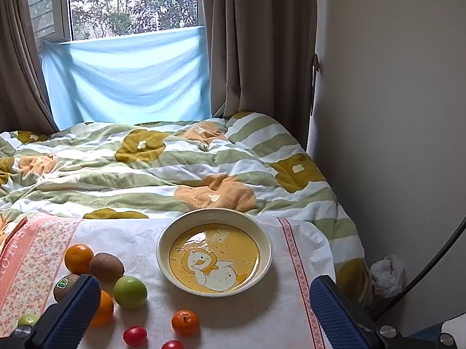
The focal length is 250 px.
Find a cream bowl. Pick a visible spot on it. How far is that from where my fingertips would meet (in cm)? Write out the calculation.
Where the fingertips would meet: at (205, 275), depth ~ 12.9 cm
Cream bowl: at (164, 254), depth ~ 42.2 cm
Forward = object depth - fingertip depth = 42.2 - 12.9 = 29.3 cm
Right of the fingertips ~ -6.9 cm
Down from the fingertips ~ 4.6 cm
Straight-line distance = sqrt(forward**2 + right**2 + down**2) = sqrt(29.3**2 + (-6.9)**2 + 4.6**2) = 30.5 cm
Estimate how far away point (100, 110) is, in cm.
149.3
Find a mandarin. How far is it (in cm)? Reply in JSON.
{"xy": [185, 321], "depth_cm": 31.6}
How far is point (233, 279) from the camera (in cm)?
39.4
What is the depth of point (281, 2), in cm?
93.6
